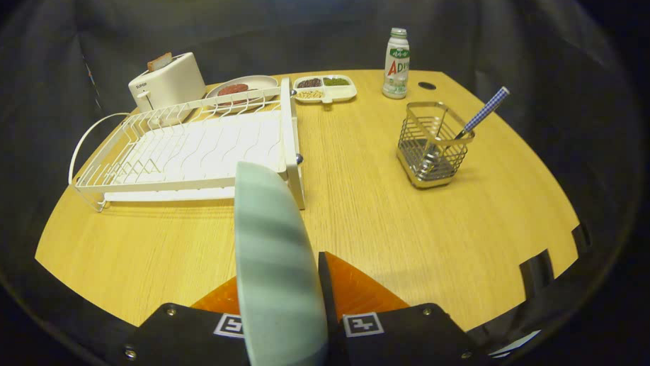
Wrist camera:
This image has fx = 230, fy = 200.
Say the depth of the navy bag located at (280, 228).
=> I don't see a navy bag.
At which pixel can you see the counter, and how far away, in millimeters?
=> (383, 213), 280 mm
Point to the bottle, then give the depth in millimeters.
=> (396, 64), 439 mm
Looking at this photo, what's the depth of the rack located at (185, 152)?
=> 385 mm or so.
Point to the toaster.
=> (167, 81)
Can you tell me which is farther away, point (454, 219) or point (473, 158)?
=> That's point (473, 158).
